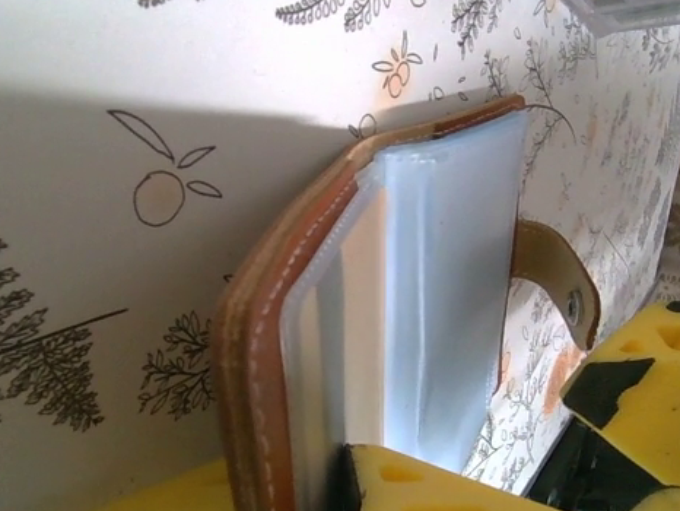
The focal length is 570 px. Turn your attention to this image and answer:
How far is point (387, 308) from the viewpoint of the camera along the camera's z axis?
0.120 meters

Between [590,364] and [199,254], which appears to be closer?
[199,254]

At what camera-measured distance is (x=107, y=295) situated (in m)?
0.074

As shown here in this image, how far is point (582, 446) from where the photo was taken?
1.282 feet

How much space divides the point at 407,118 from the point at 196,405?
77 millimetres

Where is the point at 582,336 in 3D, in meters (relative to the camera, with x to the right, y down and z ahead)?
(0.074, 0.025, 0.179)

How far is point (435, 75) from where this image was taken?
0.135 m

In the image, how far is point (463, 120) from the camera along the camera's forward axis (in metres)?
0.143

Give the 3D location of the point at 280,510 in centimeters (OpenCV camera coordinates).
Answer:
(-0.7, 2.8, 6.3)

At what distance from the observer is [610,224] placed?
13.82 inches

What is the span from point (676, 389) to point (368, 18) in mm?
115

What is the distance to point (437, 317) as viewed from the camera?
138mm

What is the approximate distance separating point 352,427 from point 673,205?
640 millimetres

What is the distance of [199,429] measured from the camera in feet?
0.308

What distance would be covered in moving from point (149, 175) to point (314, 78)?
3.8cm

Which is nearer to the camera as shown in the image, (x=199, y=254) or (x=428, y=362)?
(x=199, y=254)

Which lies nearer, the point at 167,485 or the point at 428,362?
the point at 167,485

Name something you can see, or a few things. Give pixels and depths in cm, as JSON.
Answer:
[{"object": "brown strap", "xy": [552, 275], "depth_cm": 18.8}]
